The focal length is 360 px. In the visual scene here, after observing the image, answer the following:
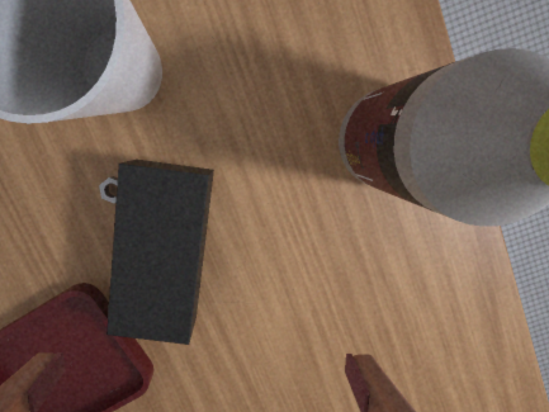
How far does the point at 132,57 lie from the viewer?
0.150 m

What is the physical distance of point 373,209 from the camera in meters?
0.271

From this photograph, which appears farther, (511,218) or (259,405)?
(259,405)

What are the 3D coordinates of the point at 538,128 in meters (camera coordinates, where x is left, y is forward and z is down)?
(-0.077, 0.114, -0.023)

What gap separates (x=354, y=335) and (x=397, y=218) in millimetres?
97

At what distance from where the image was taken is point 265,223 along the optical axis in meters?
0.266

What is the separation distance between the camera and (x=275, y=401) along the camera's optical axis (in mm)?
295

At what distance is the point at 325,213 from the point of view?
10.57 inches

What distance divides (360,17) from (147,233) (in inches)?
7.81

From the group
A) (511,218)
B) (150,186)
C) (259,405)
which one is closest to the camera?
(511,218)

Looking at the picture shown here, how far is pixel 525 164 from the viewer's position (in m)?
0.122

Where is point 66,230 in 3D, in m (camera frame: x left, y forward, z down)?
(0.154, 0.255, 0.018)

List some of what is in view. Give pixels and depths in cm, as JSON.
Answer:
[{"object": "tray", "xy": [85, 355], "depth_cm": 27.2}, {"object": "bottle", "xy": [498, 138], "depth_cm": 12.6}, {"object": "cup", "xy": [37, 45], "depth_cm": 18.4}, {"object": "nut", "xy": [105, 189], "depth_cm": 24.6}, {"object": "box", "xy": [157, 250], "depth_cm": 22.4}]

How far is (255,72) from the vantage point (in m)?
0.245

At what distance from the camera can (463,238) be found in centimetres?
28.1

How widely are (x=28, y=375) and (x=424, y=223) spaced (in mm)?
257

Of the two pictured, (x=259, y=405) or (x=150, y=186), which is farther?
(x=259, y=405)

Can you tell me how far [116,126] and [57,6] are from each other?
7.9 cm
